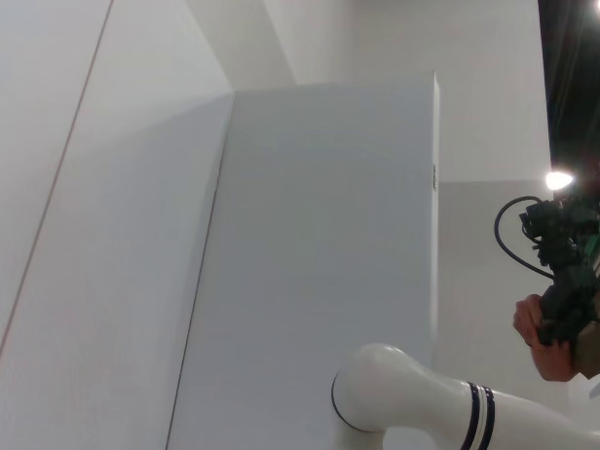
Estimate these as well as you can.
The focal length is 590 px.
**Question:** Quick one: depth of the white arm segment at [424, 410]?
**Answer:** About 21.1in

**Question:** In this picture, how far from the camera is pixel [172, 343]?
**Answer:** About 36.0in

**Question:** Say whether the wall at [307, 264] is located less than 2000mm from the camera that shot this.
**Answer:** Yes

